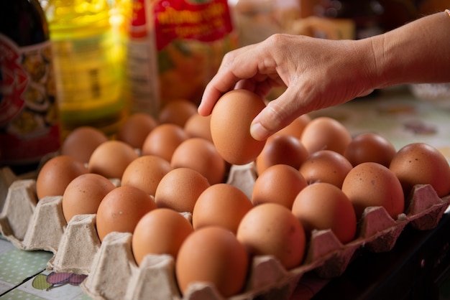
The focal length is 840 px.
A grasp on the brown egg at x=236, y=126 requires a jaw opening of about 4 cm.
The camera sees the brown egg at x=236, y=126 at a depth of 63 cm.
